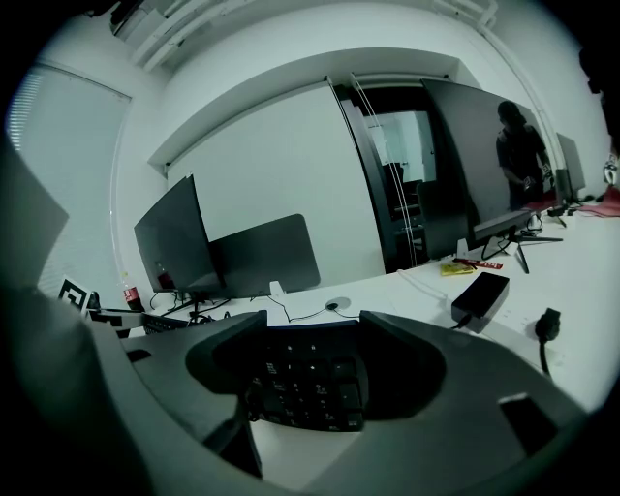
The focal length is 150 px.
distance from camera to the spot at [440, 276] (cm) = 30.5
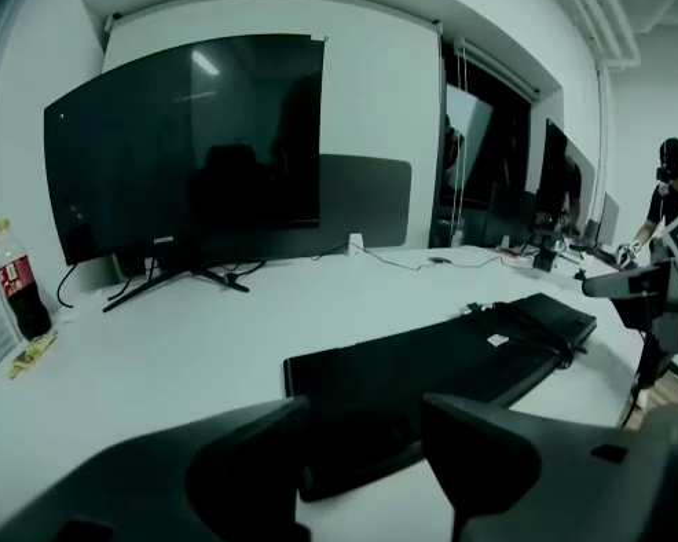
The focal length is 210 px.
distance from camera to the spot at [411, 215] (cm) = 80.2
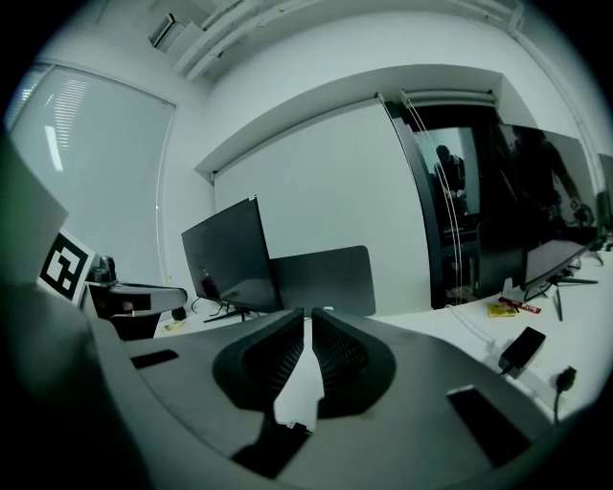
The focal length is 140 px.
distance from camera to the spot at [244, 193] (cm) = 88.3
